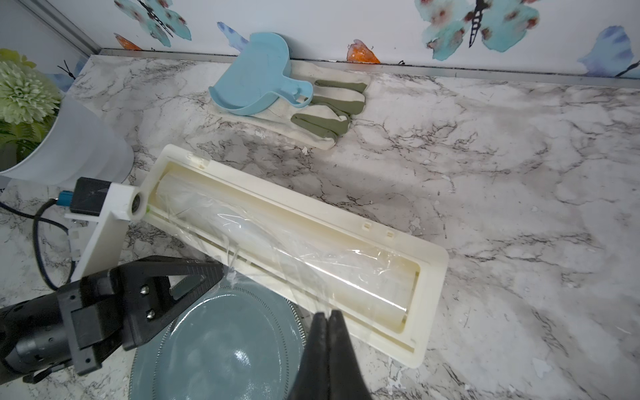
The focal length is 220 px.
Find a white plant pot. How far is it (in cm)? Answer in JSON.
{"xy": [81, 149], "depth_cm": 30.9}
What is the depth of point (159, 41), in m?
0.485
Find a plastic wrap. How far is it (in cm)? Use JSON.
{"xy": [356, 278], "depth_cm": 19.3}
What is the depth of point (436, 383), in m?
0.226
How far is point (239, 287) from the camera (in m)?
0.284
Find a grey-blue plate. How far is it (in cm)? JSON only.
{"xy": [227, 352], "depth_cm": 27.0}
